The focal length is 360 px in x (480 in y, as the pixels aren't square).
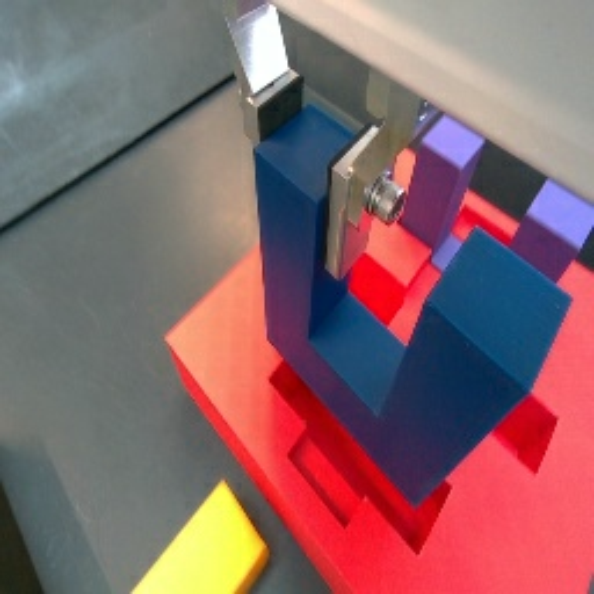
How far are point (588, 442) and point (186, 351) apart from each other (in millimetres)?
232

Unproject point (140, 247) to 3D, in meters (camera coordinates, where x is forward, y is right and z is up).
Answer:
(0.334, -0.139, 0.034)

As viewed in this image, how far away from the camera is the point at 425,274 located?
10.37 inches

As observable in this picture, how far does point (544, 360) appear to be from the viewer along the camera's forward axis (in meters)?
0.10

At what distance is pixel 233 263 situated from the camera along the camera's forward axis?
32.4 cm

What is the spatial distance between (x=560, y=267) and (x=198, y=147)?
1.115ft

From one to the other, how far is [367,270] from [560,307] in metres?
0.17

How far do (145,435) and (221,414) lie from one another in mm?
83

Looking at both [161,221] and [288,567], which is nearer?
[288,567]

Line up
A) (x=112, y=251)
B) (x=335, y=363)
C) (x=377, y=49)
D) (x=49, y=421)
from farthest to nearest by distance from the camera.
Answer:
1. (x=112, y=251)
2. (x=49, y=421)
3. (x=335, y=363)
4. (x=377, y=49)

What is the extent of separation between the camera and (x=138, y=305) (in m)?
0.30

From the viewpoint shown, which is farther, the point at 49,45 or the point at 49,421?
the point at 49,45

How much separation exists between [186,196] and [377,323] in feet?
0.81

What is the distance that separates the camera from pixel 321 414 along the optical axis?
25.2 centimetres

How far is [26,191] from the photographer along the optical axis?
1.143ft

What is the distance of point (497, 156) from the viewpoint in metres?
0.33

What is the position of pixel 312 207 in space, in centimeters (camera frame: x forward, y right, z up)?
(12.7, 0.8, 2.3)

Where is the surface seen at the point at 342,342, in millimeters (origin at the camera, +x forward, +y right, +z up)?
(182, 26, -17)

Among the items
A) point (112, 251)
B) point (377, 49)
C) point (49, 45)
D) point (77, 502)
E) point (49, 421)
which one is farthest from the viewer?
point (49, 45)

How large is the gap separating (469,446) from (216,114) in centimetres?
39.2

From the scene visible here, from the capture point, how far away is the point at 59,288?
1.025 feet

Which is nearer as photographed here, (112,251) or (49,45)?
(112,251)

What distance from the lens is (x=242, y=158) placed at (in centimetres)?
38.8
